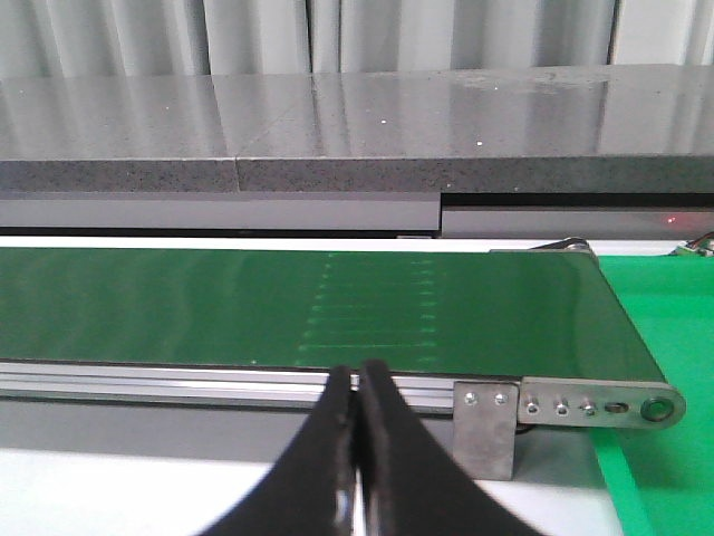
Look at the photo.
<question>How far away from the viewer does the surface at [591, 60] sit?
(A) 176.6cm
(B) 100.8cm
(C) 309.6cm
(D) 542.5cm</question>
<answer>(B) 100.8cm</answer>
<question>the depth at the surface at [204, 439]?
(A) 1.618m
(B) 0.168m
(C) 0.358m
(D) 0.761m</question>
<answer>(C) 0.358m</answer>
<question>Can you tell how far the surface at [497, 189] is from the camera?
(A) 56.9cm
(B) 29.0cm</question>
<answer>(A) 56.9cm</answer>
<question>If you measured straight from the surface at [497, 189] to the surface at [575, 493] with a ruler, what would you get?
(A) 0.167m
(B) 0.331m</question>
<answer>(B) 0.331m</answer>
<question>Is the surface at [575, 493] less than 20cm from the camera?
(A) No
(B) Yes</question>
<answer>(A) No</answer>
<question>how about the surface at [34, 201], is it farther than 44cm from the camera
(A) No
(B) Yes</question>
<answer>(B) Yes</answer>
